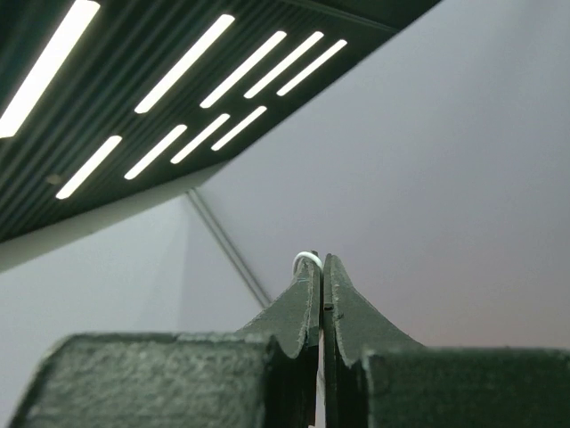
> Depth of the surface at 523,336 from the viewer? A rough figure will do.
819 millimetres
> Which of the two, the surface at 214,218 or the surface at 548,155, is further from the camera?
the surface at 214,218
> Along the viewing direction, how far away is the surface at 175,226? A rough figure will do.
1027 millimetres
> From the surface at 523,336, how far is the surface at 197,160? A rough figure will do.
978 millimetres
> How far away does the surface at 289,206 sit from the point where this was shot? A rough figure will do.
985 millimetres
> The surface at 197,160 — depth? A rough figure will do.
1175 millimetres
